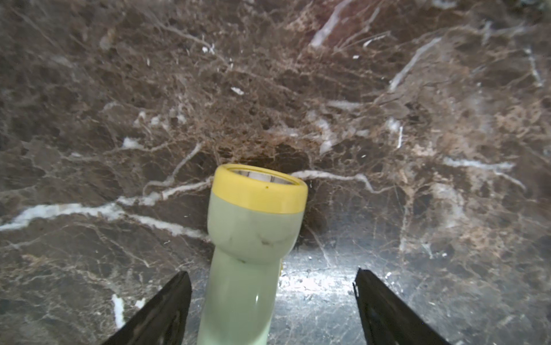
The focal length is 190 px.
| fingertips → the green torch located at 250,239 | 0.031 m. |
